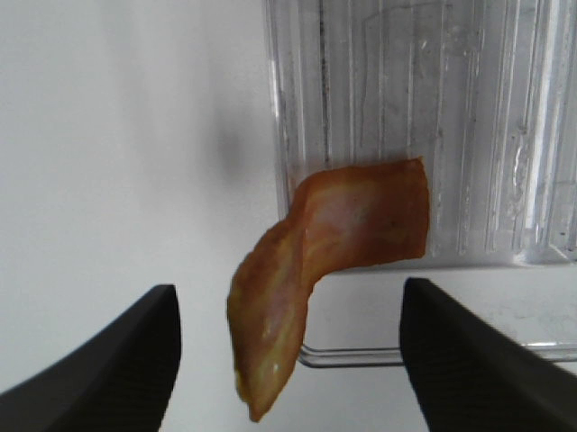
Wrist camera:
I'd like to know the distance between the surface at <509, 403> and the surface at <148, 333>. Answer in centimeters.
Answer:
I get 6.9 centimeters.
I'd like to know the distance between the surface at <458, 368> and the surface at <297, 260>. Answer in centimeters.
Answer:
I get 5.7 centimeters.
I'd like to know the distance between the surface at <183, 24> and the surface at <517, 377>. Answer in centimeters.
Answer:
I get 15.2 centimeters.
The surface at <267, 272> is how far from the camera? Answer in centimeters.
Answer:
That's 11.1 centimeters.
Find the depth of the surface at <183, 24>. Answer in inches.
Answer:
6.5 inches or so.
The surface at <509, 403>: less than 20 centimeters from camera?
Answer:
Yes
